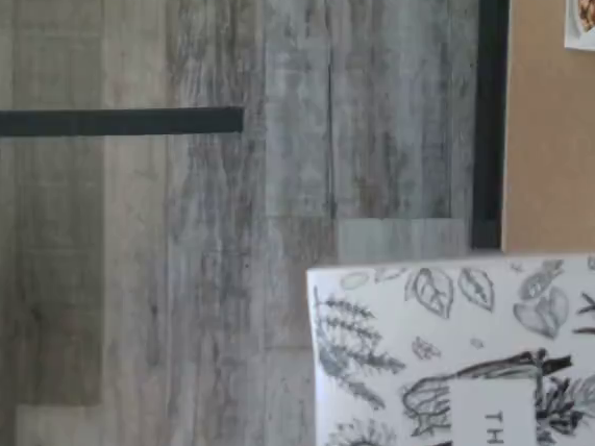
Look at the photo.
Judging by eye, point (x=40, y=246) is 0.462m from the camera.
Going straight from point (x=106, y=431) to point (x=40, y=246) covers 0.144m.
Point (x=24, y=66) has a depth from the camera of 0.463m.
As the crow flies, point (x=94, y=5) to point (x=322, y=182) is 0.208m.
Seen from the camera, point (x=94, y=5) lies at a depth of 0.462m.
Straight-line distance, point (x=33, y=362) to point (x=369, y=48): 0.333m.
